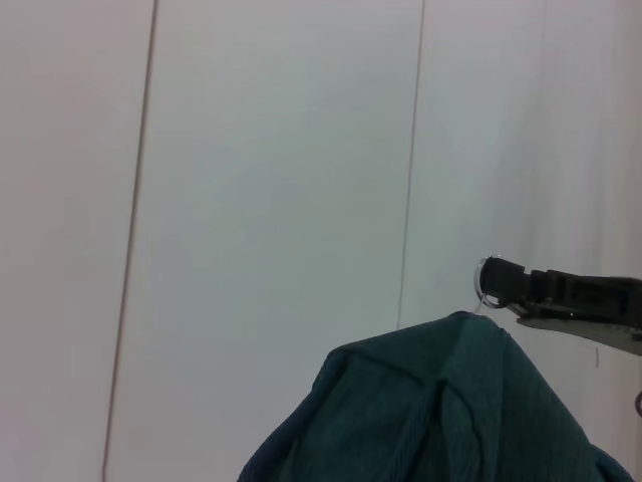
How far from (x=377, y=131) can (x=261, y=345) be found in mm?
284

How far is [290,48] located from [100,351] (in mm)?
329

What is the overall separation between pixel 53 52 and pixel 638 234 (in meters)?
1.403

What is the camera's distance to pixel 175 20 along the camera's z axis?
1.624 ft

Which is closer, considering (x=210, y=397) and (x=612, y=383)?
(x=210, y=397)

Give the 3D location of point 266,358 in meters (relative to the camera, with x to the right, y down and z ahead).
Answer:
(-0.046, 0.110, 0.583)

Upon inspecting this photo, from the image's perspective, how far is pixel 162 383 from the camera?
1.635ft

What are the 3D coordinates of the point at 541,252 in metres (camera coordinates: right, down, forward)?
(0.384, 0.014, 1.042)

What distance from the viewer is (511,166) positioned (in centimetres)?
94.7

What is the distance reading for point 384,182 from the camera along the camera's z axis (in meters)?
0.711

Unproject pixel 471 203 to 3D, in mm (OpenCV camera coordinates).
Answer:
(222, -57, 864)

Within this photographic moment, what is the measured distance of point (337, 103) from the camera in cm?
64.5

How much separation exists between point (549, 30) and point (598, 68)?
0.797ft

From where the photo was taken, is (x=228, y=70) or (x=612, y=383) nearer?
(x=228, y=70)

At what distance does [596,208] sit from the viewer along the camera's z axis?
123.3 centimetres

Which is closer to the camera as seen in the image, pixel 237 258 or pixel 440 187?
pixel 237 258

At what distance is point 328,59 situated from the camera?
0.632 meters

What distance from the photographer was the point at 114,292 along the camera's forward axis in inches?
18.30

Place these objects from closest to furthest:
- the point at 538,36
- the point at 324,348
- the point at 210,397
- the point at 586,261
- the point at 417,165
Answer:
the point at 210,397 → the point at 324,348 → the point at 417,165 → the point at 538,36 → the point at 586,261

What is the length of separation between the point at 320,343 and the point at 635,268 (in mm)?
1097

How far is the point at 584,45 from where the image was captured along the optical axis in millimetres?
1151

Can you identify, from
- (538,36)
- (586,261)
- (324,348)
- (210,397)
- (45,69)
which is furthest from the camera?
(586,261)

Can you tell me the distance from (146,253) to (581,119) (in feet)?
3.123
